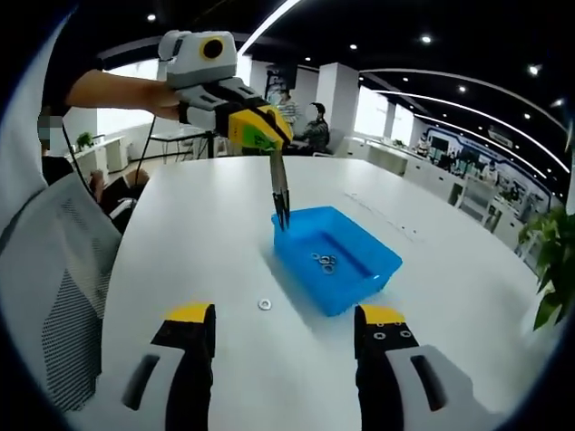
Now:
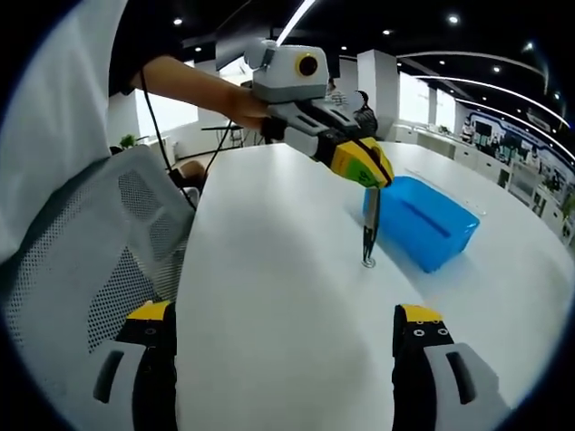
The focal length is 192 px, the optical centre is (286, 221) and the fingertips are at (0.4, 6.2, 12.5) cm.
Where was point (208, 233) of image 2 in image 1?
[128, 261]
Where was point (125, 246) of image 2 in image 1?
[65, 270]
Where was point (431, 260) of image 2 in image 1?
[336, 303]
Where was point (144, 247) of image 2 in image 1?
[80, 272]
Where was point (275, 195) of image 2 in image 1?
[203, 214]
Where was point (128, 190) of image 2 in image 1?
[63, 217]
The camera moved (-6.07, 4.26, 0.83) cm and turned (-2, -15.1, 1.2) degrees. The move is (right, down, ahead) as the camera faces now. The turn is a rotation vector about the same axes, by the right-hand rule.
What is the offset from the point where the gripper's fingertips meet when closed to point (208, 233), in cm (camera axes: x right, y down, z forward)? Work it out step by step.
In image 1: (128, 261)
Lens distortion: too large to triangulate
Depth by eye ≈ 26.1 cm
Right of the camera ≈ -11.3 cm
Down from the camera ≈ 1.7 cm
From the fingertips = (right, down, depth) − fingertips = (-11.3, 1.7, 26.1) − (0.4, 6.2, 12.5) = (-11.7, -4.5, 13.6) cm
Would closing now pinch that exact spot? no
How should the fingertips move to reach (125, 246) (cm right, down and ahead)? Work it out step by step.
In image 1: (65, 270)
Lens distortion: too large to triangulate
Depth by eye ≈ 16.7 cm
Right of the camera ≈ -19.1 cm
Down from the camera ≈ 3.0 cm
From the fingertips = (right, down, depth) − fingertips = (-19.1, 3.0, 16.7) − (0.4, 6.2, 12.5) = (-19.5, -3.2, 4.2) cm
Would closing now pinch that exact spot? no
